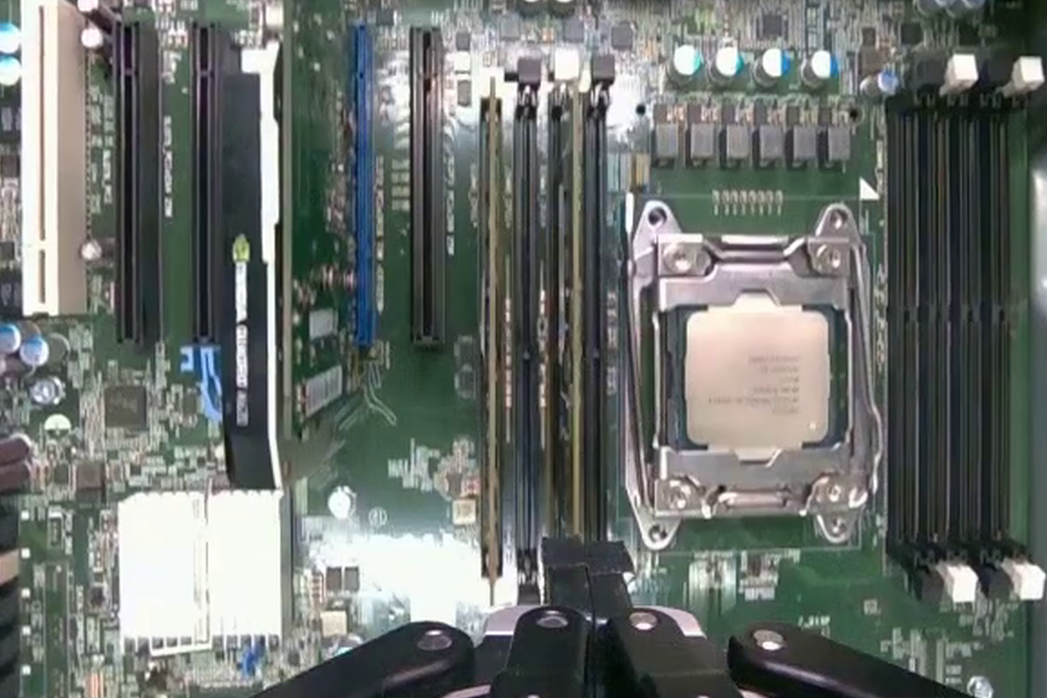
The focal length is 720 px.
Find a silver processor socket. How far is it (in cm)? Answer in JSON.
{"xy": [749, 375], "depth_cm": 20.9}
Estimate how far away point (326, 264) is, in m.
0.16
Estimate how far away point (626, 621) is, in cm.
11.9
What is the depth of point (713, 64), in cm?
21.1
